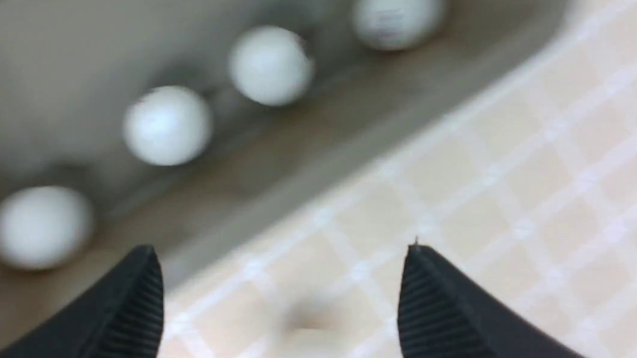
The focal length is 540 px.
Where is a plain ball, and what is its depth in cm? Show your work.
Pixel: (168, 119)
Opposite edges: (168, 86), (168, 165)
Size in pixels = 165 - 86 = 79 px
True size ≈ 4.0 cm
Distance from the camera = focal length × true size / size in pixels = 540 × 4.0 / 79 = 27.3 cm
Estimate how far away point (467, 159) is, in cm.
31.4
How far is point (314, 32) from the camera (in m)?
0.302
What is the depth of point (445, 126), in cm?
31.2
